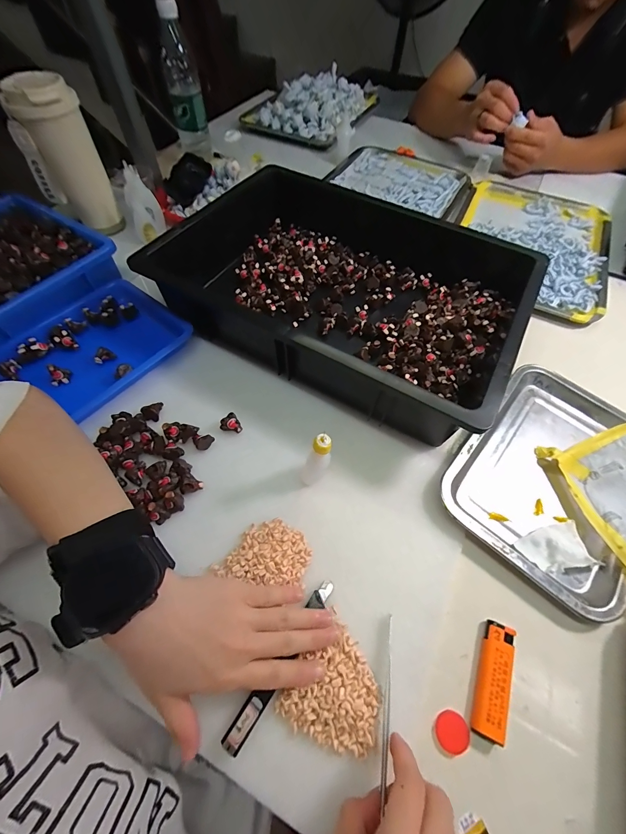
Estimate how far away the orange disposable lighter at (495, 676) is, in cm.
26.7
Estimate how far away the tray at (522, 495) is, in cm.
35.5
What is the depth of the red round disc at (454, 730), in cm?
25.4
